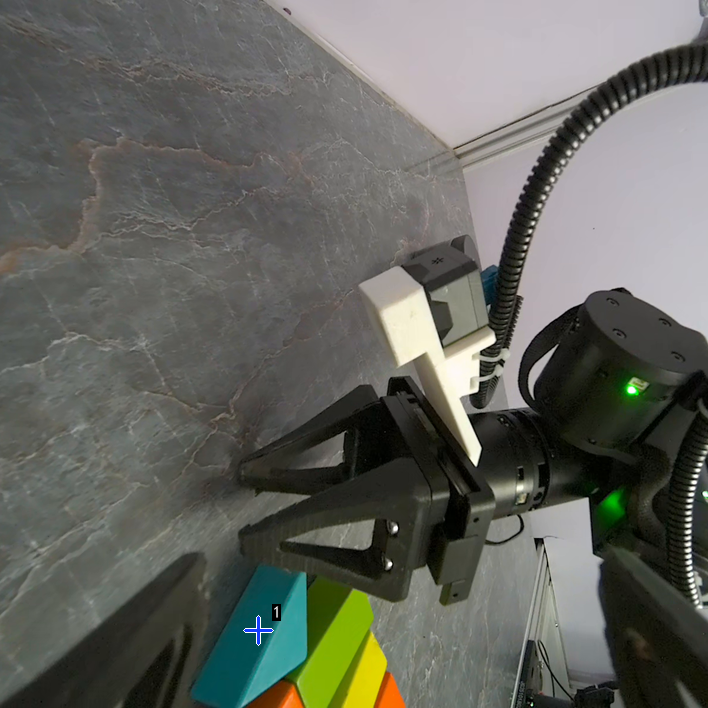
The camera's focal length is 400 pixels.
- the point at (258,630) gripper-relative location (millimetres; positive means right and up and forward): [-60, -93, 41]
